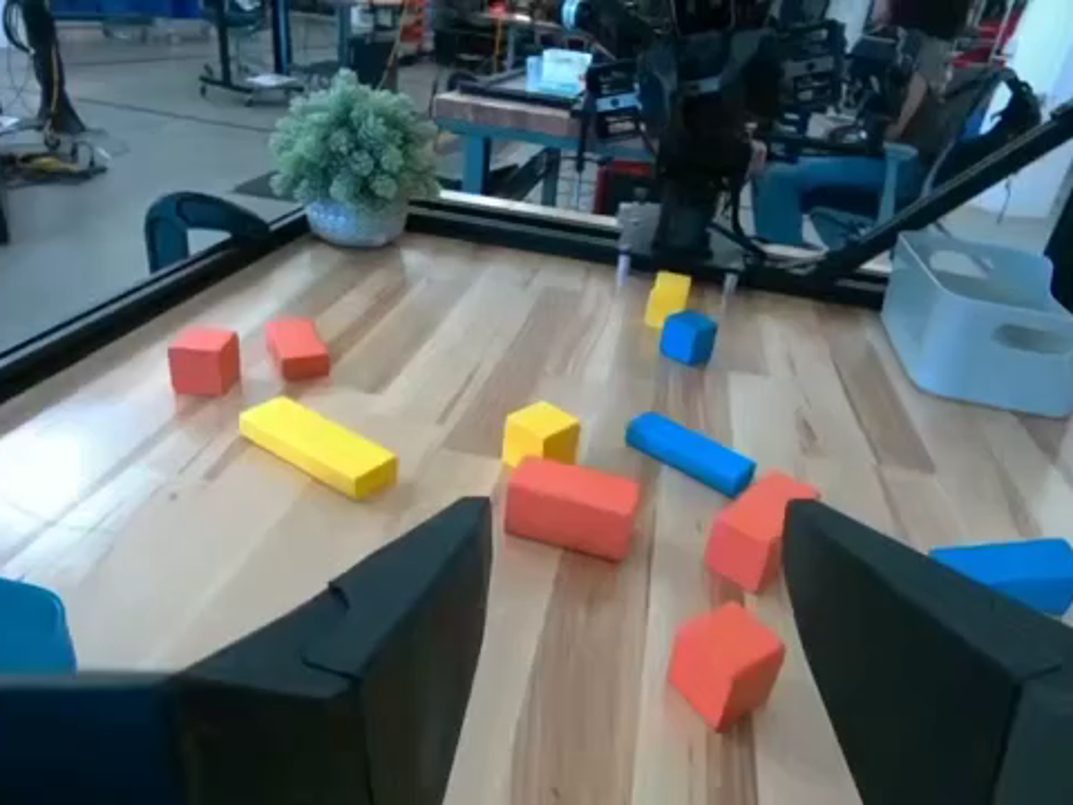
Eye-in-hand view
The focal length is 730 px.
Which side, left or right, should the arm veer to avoid clipping the red-orange block seen at column 725, row 660? Answer: left
Tapping the red-orange block seen at column 725, row 660 on its right edge sends it which way, toward the centre or away from the centre of the image? Answer: toward the centre
